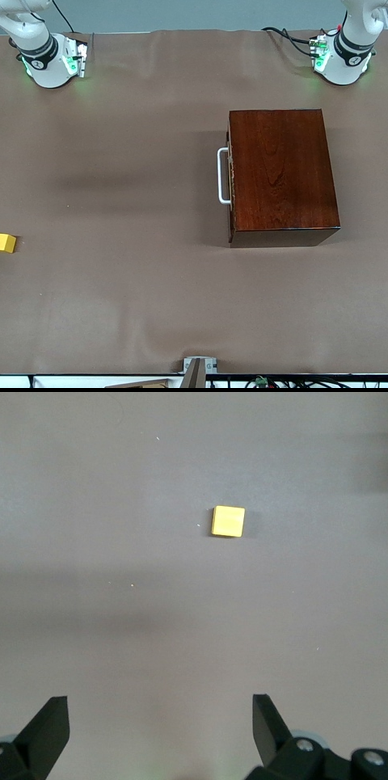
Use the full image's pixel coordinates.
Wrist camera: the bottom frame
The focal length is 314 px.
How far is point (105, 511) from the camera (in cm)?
59.1
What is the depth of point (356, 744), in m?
0.666
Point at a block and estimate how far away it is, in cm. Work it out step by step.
Pixel: (227, 522)
Endpoints: (211, 519), (243, 523)
Size in the image = sqrt((243 - 211)^2 + (523 - 519)^2) = 32 px
True size: about 5.5 cm
Depth = focal length * true size / size in the image = 314 * 5.5 / 32 = 54.0 cm
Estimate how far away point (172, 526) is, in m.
0.593
